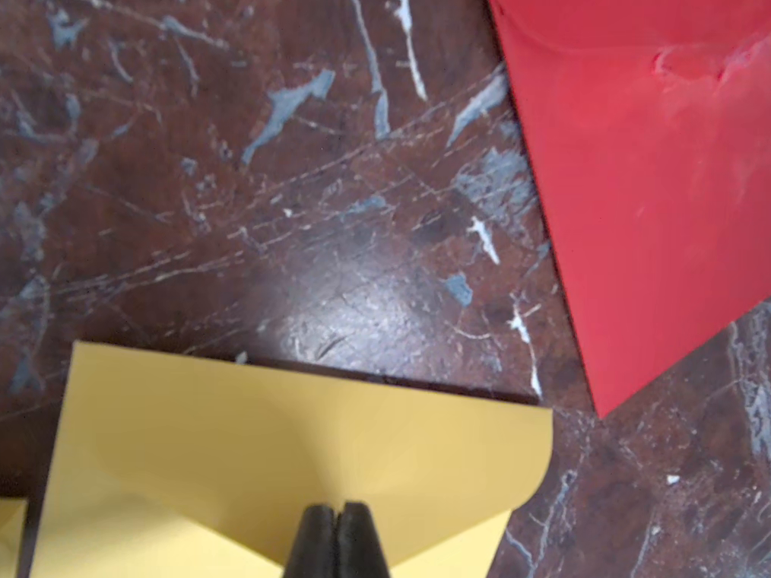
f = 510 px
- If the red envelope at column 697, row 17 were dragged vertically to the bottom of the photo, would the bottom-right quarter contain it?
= yes
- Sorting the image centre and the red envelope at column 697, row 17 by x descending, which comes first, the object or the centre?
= the object
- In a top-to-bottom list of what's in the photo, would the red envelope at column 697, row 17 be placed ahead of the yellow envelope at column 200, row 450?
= yes
